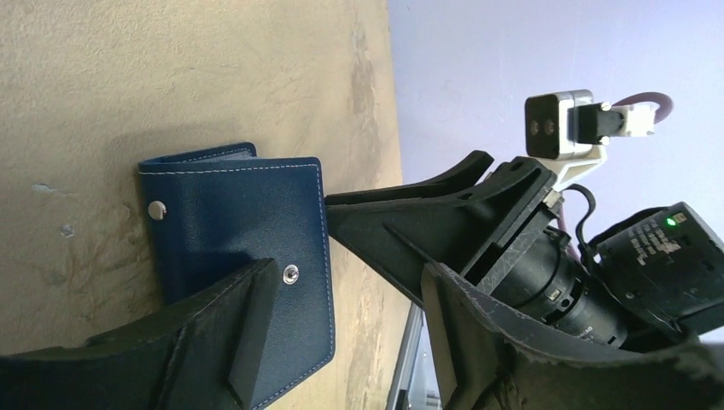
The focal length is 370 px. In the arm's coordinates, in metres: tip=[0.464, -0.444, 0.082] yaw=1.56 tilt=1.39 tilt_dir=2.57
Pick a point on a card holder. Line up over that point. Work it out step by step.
Card holder: at (235, 202)
Where the gripper would land: (214, 265)
Gap right in the image ≈ -0.024 m, ignoring height (the point only appears right of the landing spot because of the viewpoint)
Gap up in the image ≈ 0.025 m
Image right, in the arm's axes = (cos(yaw), sin(yaw)) = (cos(1.56), sin(1.56)) = (0.011, 1.000)
Image up, in the arm's axes = (-sin(yaw), cos(yaw)) = (-1.000, 0.011)
Move = gap right × image right + gap up × image up = -0.024 × (0.011, 1.000) + 0.025 × (-1.000, 0.011) = (-0.025, -0.024) m
Goal = tip + move = (0.464, -0.444) + (-0.025, -0.024) = (0.439, -0.468) m
Distance to move = √((-0.025)² + (-0.024)²) = 0.035 m
Lined up to begin with (within 0.02 m)? 0.035 ≥ 0.02, so no
